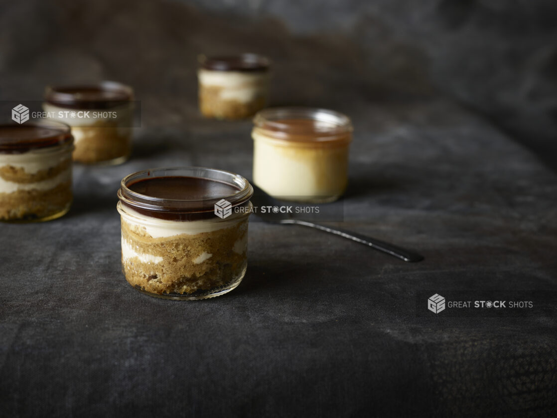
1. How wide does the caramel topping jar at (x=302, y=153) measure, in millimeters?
approximately 72mm
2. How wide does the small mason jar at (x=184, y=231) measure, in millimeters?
approximately 68mm
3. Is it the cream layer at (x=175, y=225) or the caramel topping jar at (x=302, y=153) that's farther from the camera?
the caramel topping jar
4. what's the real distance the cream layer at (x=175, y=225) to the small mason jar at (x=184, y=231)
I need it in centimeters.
approximately 0.6cm
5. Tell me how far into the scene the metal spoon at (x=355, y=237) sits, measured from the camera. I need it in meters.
approximately 0.580m
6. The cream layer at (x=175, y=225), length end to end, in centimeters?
approximately 6.2cm
